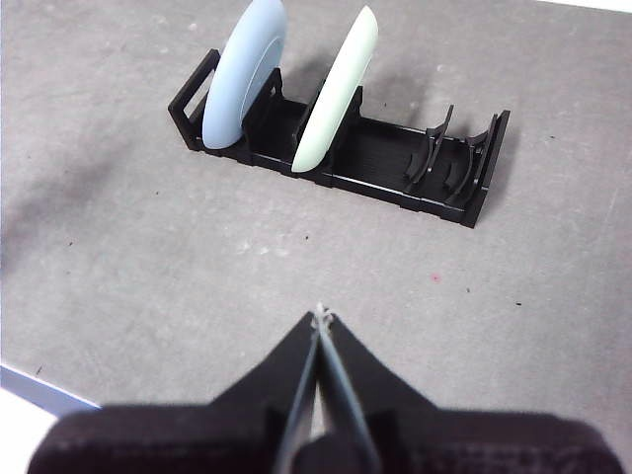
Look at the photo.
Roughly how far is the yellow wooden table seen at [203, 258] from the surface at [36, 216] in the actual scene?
yellow wooden table not found

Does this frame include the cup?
nope

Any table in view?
yep

